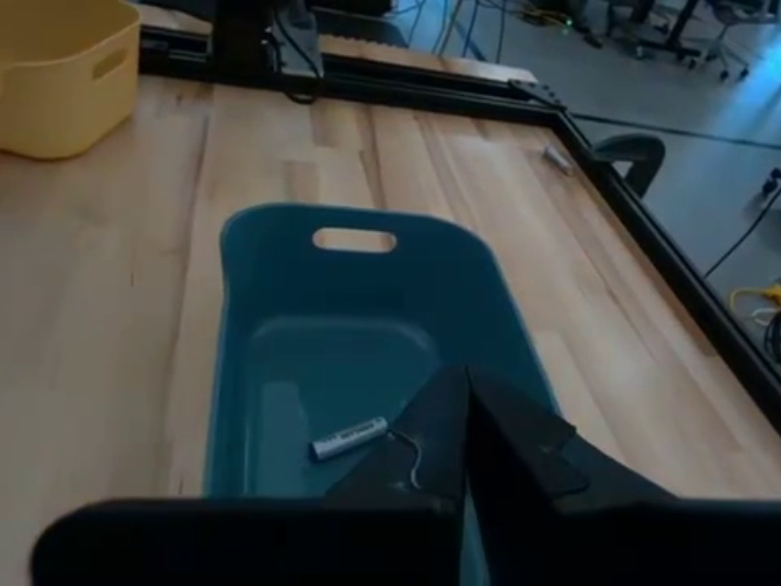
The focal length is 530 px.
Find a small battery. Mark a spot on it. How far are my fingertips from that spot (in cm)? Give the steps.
Where the fingertips would meet: pixel (461, 384), depth: about 10.9 cm
Small battery: pixel (355, 437), depth: about 27.2 cm
Forward = object depth - fingertip depth = 27.2 - 10.9 = 16.3 cm
Right of the fingertips: about -3.8 cm
Down from the fingertips: about 5.5 cm
Distance = sqrt(forward^2 + right^2 + down^2) = sqrt(16.3^2 + (-3.8)^2 + 5.5^2) = 17.6 cm
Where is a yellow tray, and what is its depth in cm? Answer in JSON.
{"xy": [10, 75], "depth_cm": 32.9}
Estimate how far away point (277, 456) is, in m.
0.261
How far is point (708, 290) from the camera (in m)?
0.432
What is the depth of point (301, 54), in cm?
55.1
